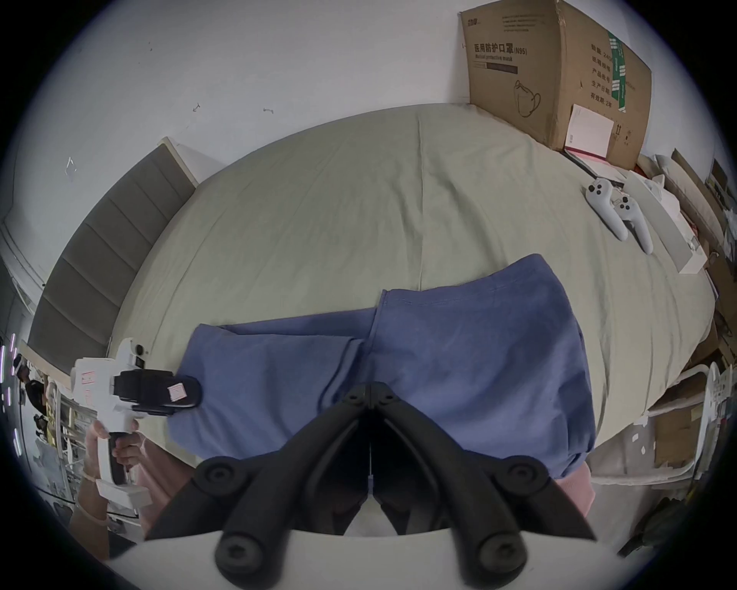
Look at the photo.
Relative to the camera, the spot at pixel (463, 297) is deeper than the spot at pixel (393, 411) by 119 millimetres.
Comparing the spot at pixel (311, 229) and the spot at pixel (334, 333), the smaller distance from the camera belongs to the spot at pixel (334, 333).
Seen from the camera, the spot at pixel (421, 232) lies at a depth of 264 millimetres.
The z-distance from the camera to the spot at pixel (344, 241) is 287 millimetres.
